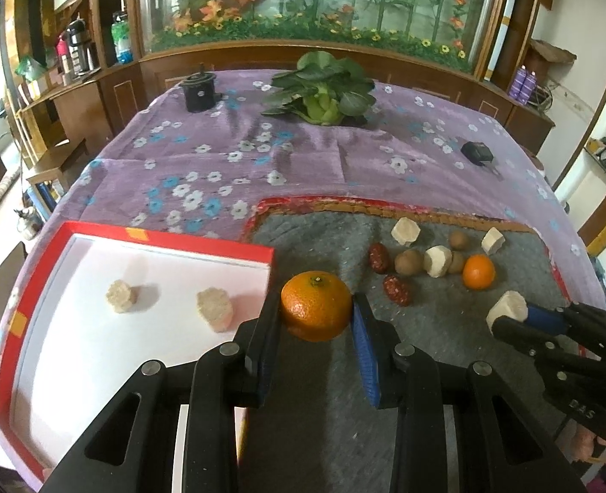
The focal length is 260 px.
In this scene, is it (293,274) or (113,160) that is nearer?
(293,274)

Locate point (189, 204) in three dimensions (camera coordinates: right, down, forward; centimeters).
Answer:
(-12.3, -4.4, 26.4)

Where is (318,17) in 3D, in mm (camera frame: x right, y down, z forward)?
(59, -1064, 883)

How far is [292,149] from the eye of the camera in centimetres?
33.4

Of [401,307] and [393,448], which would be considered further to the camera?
[401,307]

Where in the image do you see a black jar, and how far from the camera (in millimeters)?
(199, 91), 378 millimeters

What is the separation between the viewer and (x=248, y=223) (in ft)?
0.813

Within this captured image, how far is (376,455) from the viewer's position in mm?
133

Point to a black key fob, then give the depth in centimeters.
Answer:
(477, 152), 35.1 centimeters

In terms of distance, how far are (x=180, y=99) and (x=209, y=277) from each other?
0.430 meters

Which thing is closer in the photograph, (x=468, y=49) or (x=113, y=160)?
(x=113, y=160)

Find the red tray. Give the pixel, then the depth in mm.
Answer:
(168, 242), 210 mm

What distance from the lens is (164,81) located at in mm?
1023

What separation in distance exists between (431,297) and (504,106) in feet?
4.779

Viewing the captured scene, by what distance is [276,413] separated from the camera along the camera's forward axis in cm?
15.0

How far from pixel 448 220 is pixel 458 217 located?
1.8 cm

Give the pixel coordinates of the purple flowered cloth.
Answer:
(232,159)

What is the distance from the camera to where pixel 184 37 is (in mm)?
875

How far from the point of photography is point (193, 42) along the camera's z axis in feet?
2.967

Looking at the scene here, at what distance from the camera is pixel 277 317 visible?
10.3cm

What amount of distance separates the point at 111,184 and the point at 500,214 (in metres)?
0.529
